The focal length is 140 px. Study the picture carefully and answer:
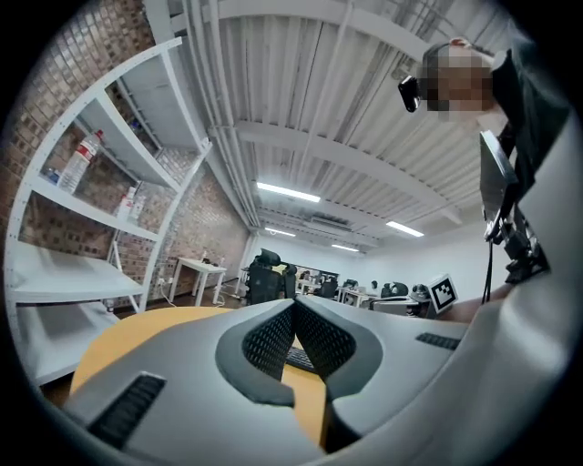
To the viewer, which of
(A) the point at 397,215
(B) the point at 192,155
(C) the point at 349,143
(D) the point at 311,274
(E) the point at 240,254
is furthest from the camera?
(E) the point at 240,254

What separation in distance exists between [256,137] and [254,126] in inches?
7.68

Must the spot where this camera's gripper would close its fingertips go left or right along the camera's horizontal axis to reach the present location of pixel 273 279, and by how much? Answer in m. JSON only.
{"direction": "left", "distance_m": 0.212}

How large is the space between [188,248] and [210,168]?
4.448 ft

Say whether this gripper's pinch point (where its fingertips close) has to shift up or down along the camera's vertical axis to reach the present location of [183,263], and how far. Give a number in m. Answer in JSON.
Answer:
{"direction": "down", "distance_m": 0.411}

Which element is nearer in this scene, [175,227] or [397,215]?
[175,227]

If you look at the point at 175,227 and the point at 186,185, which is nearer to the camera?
the point at 186,185

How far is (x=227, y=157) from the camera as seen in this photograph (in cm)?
190.6

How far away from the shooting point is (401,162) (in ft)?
5.701

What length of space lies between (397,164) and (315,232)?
308.4cm

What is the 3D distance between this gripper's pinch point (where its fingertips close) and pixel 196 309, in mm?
704

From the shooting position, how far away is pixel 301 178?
271.5 cm

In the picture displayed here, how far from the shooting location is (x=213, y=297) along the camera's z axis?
2479 mm

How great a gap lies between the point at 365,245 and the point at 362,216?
1851mm

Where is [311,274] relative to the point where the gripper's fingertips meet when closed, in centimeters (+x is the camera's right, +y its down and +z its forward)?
(61.8, 132.6, 428.1)

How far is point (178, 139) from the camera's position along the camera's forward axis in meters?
0.834

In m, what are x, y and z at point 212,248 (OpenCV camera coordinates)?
(-1.770, 0.360, 2.771)

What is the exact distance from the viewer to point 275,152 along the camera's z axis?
7.172ft

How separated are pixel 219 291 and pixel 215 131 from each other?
3.183m

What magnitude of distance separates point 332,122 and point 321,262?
3.948 meters

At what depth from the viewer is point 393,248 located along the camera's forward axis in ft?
13.076

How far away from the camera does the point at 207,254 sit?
8.502 ft

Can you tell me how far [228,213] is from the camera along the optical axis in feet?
10.323

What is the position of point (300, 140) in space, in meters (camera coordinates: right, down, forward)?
(0.097, -1.255, 1.661)

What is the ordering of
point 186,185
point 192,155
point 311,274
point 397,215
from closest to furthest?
point 186,185 < point 192,155 < point 397,215 < point 311,274

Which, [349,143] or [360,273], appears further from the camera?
[360,273]

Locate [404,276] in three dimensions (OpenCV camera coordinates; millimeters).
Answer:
(3292, 1286, 3291)
